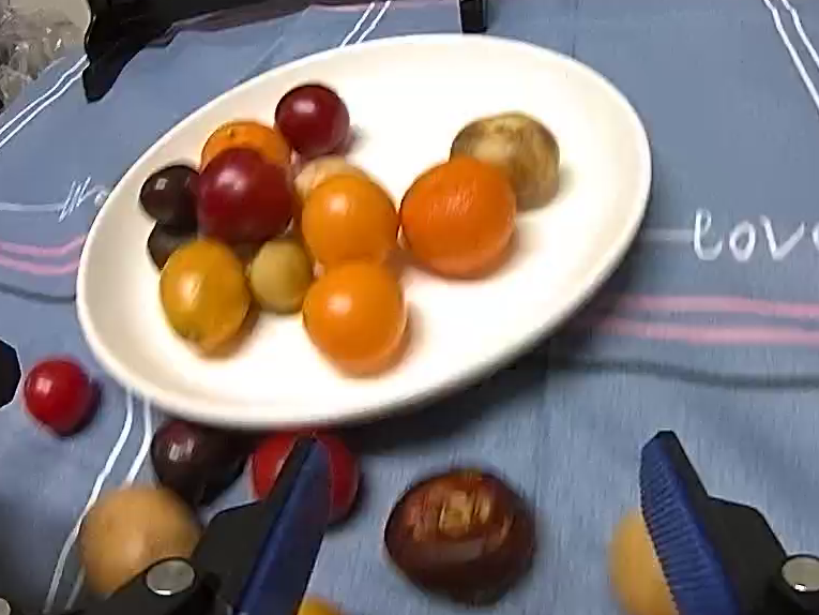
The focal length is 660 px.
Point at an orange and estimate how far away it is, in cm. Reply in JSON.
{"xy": [459, 207], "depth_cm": 23.6}
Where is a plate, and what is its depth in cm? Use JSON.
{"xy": [412, 91], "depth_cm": 35.3}
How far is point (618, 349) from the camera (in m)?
0.23
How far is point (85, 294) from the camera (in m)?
0.24
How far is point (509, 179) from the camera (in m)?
0.26
